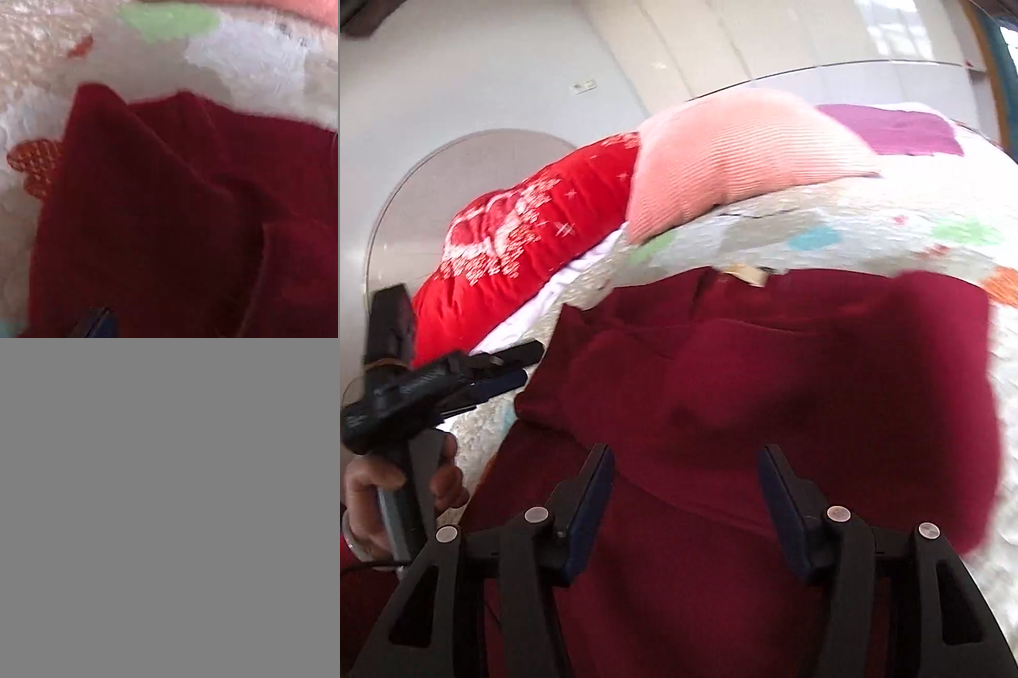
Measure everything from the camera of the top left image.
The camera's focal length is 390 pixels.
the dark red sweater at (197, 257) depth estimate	6.1 inches
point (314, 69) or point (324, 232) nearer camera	Point (324, 232)
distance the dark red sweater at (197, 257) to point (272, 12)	12.6 inches
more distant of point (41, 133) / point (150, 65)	Point (150, 65)
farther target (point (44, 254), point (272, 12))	Point (272, 12)
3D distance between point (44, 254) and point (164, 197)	2.1 inches
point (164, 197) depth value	6.3 inches
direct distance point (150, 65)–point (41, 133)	4.0 inches
